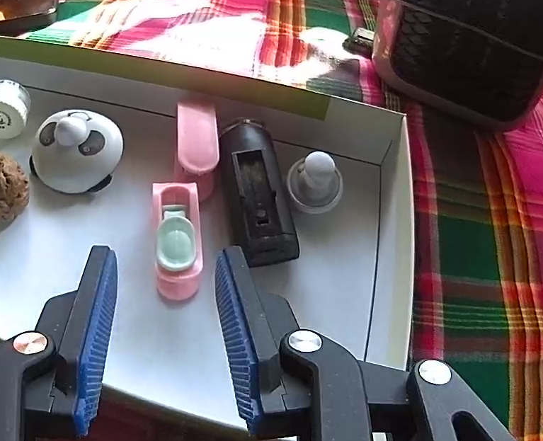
**Of the spot at pixel (373, 391) and the spot at pixel (121, 408), which one is farther from the camera?**
The spot at pixel (121, 408)

**Of the spot at pixel (28, 288) and the spot at pixel (261, 149), which one is farther from the camera?**
The spot at pixel (261, 149)

**Of the spot at pixel (461, 267) and the spot at pixel (11, 235), which one is farther from the camera?**
The spot at pixel (461, 267)

**I want to know how far the spot at pixel (133, 220) is from the camera.**
7.1 inches

